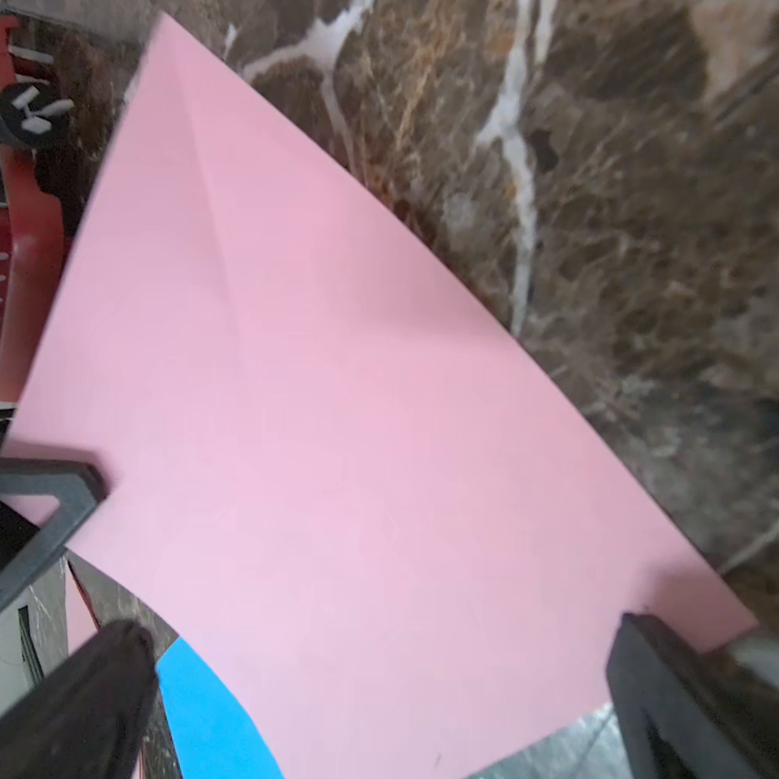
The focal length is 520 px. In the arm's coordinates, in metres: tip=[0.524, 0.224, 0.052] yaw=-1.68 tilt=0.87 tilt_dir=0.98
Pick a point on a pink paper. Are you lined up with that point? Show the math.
Pink paper: at (377, 520)
Where the gripper would land if lowered vertically: (482, 582)
Gap right in the picture ≈ -0.031 m
Gap up in the picture ≈ 0.005 m
Picture right, in the arm's axes = (cos(yaw), sin(yaw)) = (cos(-1.68), sin(-1.68)) = (-0.109, -0.994)
Picture up, in the arm's axes = (-sin(yaw), cos(yaw)) = (0.994, -0.109)
Move = gap right × picture right + gap up × picture up = -0.031 × (-0.109, -0.994) + 0.005 × (0.994, -0.109) = (0.008, 0.030) m
Target = tip + move = (0.524, 0.224) + (0.008, 0.030) = (0.532, 0.254) m
Distance to move = √(0.008² + 0.030²) = 0.031 m
Lined up (within 0.02 m)? 0.031 ≥ 0.02, so no
